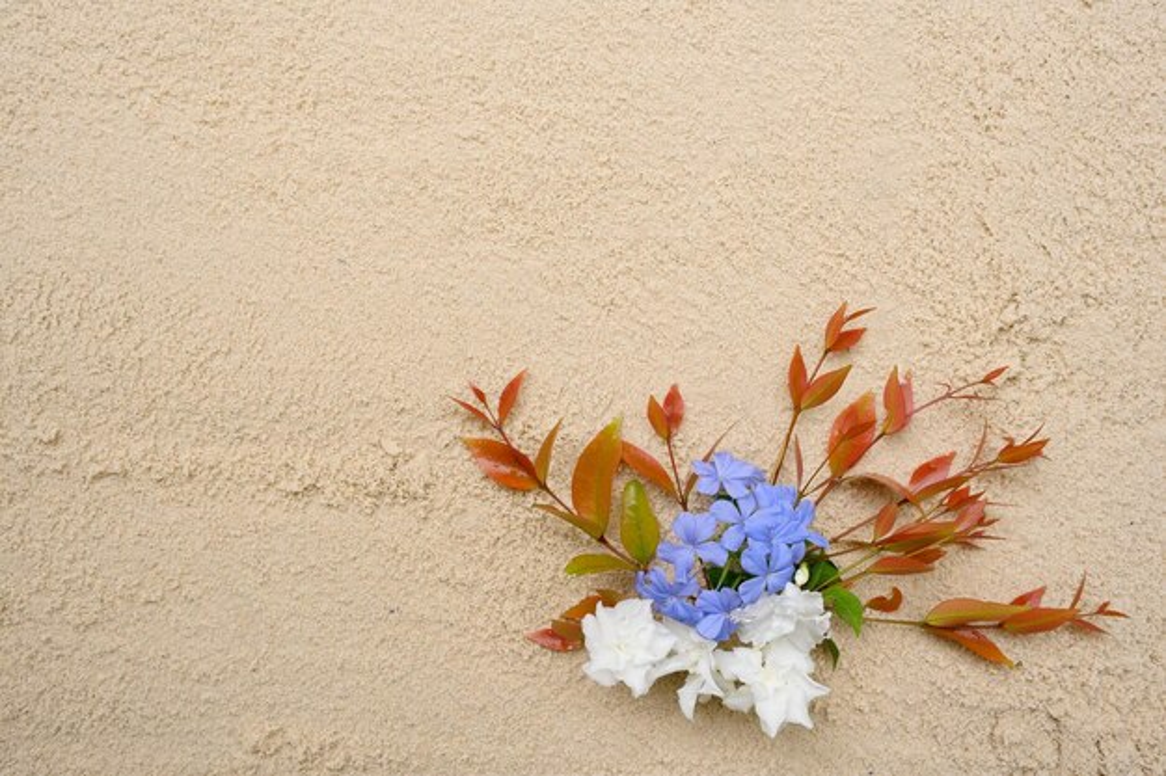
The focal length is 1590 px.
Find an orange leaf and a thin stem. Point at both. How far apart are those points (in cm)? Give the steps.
Orange leaf: pixel (596, 475), depth ≈ 82.7 cm
Thin stem: pixel (559, 499), depth ≈ 84.2 cm
Gap in the image plane ≈ 2.4 cm
Depth gap = 84.2 − 82.7 = 1.5 cm
Distance = √(gap in the image plane² + depth gap²) = √(2.4² + 1.5²) = 2.8 cm
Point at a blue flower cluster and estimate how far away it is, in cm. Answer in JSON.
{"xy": [731, 548], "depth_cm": 79.9}
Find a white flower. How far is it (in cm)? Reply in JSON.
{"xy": [772, 683], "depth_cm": 80.5}
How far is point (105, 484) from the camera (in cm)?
84.2
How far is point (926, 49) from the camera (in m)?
0.872
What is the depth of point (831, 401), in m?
0.865
